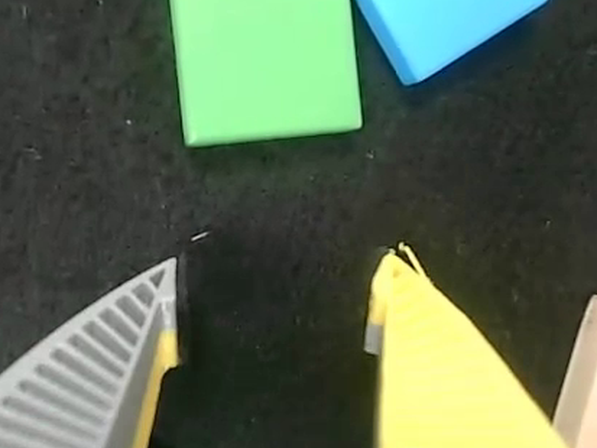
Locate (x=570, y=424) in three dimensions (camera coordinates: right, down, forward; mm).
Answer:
(59, 44, 158)

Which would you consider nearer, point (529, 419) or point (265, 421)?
point (529, 419)

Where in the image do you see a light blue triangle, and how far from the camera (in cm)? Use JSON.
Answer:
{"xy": [430, 6], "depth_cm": 14.1}

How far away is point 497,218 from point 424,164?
21 millimetres

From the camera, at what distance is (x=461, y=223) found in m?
0.154

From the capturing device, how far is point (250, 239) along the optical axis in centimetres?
14.2

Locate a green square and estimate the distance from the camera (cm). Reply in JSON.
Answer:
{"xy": [265, 48], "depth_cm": 13.1}

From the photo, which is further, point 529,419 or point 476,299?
point 476,299

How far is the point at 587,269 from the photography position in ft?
0.532

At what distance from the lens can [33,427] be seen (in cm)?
8.5

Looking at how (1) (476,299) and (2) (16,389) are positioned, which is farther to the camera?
(1) (476,299)

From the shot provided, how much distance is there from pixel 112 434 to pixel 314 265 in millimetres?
68

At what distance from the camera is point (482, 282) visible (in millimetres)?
156

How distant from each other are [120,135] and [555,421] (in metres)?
0.117

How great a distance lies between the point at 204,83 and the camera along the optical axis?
0.129 metres

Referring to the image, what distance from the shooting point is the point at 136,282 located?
11.9 centimetres

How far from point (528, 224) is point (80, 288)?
0.101 metres

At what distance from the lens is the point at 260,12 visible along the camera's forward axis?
5.14 inches

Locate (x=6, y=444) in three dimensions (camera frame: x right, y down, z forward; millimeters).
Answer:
(-37, 28, 82)
